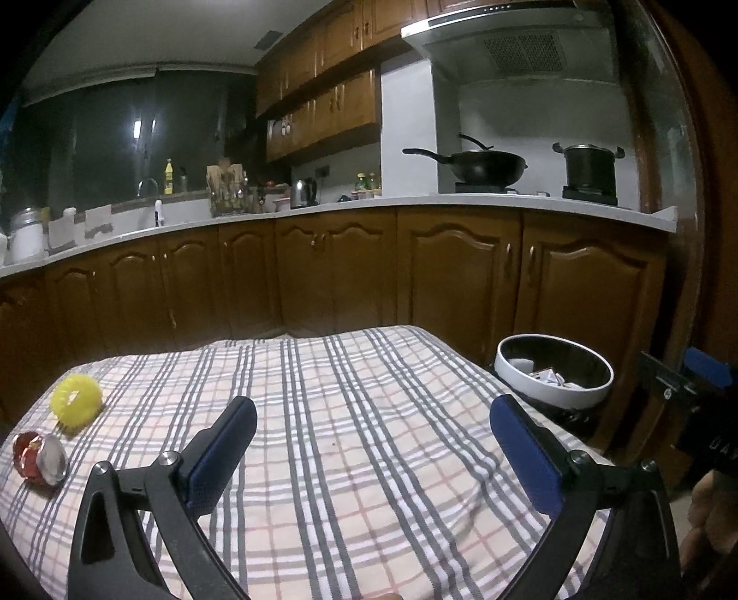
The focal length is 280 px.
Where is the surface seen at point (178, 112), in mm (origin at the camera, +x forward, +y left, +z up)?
(1300, 1411, 1449)

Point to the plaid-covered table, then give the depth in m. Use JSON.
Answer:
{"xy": [350, 444], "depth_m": 0.252}

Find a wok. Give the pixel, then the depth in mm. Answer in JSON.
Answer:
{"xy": [484, 167], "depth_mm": 822}

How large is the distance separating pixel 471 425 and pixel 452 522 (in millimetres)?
118

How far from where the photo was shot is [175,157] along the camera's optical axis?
4.558 feet

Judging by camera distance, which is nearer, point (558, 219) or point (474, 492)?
point (474, 492)

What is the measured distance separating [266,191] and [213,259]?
0.69 m

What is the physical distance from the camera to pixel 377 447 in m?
0.25

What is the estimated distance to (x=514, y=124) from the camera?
992mm

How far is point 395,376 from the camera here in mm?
373

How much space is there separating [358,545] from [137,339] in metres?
1.32

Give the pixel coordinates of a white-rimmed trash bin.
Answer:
[553, 390]

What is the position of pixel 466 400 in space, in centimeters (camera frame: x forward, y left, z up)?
(30.4, -10.1, -9.4)

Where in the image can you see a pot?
(590,170)

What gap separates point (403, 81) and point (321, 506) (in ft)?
5.28

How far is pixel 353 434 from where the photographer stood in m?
0.27

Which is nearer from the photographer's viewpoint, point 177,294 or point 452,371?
point 452,371

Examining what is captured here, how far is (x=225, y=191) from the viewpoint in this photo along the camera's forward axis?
1499 mm

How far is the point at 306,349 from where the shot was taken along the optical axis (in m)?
0.47

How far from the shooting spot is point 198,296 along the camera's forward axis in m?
1.15

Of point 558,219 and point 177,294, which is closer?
point 558,219
